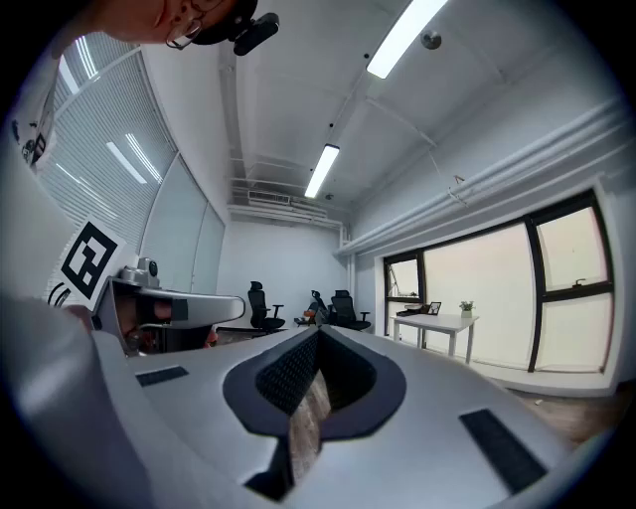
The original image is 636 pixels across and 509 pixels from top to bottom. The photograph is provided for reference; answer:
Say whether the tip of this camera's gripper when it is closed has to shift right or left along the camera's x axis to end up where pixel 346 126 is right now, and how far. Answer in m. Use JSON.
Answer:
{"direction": "right", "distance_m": 0.364}

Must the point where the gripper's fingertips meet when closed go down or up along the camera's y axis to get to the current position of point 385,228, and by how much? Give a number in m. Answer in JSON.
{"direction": "up", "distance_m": 0.432}

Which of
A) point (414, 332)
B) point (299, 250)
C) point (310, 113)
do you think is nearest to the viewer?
point (310, 113)

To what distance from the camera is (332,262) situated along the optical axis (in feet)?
12.741

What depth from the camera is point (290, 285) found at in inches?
134.39

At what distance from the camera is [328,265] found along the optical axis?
3.828 meters

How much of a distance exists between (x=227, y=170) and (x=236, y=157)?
329 mm

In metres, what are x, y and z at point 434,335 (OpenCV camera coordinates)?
(1.819, 1.307, 1.883)

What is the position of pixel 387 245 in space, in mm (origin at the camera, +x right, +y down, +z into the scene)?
(1291, -168, 2782)

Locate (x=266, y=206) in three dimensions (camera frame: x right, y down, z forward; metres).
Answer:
(-1.179, -1.039, 3.107)

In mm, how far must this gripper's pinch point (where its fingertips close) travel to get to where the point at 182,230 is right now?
2209

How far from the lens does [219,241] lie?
2.754 m

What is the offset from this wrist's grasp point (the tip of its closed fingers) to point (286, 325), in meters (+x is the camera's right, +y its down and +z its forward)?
(-0.764, 1.581, 3.075)

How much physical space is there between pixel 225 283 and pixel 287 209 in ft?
7.065

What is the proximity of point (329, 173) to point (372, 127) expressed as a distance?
4.001 feet

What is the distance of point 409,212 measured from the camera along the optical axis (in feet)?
5.508

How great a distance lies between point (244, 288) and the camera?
3.060 metres

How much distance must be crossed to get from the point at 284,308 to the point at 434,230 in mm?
3238

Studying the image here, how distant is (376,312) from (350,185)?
9.060ft

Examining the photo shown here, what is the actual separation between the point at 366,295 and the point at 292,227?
2.435m

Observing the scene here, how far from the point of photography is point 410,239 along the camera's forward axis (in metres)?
2.245

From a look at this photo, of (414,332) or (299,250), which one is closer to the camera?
(414,332)

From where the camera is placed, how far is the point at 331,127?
6.228 ft

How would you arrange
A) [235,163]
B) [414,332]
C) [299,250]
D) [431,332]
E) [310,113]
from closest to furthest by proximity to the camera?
[310,113] → [431,332] → [414,332] → [235,163] → [299,250]

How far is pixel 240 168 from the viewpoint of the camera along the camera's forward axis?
9.121ft

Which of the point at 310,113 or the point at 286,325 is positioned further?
the point at 286,325

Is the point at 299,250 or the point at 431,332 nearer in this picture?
the point at 431,332
